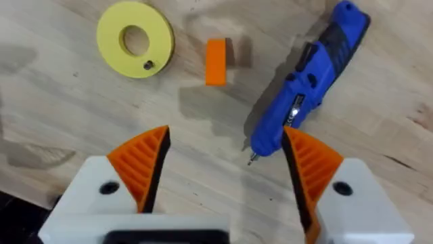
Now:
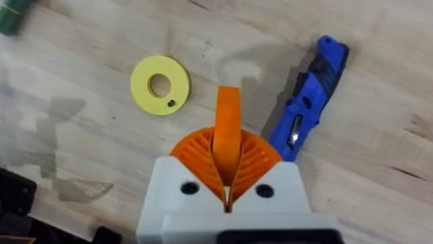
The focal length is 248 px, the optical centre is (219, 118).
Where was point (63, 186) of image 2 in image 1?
[13, 149]
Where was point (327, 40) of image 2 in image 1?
[347, 6]
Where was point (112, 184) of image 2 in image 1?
[74, 152]
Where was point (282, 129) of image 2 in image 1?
[279, 108]
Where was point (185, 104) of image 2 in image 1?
[165, 67]
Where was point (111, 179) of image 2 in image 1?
[72, 146]
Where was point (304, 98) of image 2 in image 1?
[309, 75]
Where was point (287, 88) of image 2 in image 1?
[289, 59]
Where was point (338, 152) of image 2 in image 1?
[333, 136]
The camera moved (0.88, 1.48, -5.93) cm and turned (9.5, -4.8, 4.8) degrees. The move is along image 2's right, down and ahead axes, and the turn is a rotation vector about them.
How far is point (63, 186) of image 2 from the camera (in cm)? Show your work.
Same point in image 1: (13, 149)
Lens distortion: small
Without the rotation = (13, 149) rotated by (-9.5, 4.8, -4.8) degrees = (44, 205)
Parallax in x = 44 - 63 = -19 px
Pixels from centre = 44 - 219 = -175 px
Depth = (focal length * move right - pixels from centre * move ahead) / parallax = (248 * 0.88 - (-175) * (-5.93)) / (-19) = (218.24 - 1037.75) / (-19) = -819.51 / (-19) = 43.1 cm
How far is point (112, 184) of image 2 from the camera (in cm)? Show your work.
Same point in image 1: (74, 152)
Lens distortion: small
Without the rotation = (74, 152) rotated by (-9.5, 4.8, -4.8) degrees = (100, 204)
Parallax in y = 204 - 184 = 20 px
Pixels from centre = 204 - 118 = 86 px
Depth = (focal length * move down - pixels from centre * move ahead) / parallax = (248 * 1.48 - 86 * (-5.93)) / 20 = (367.04 - (-509.98)) / 20 = 877.02 / 20 = 43.9 cm
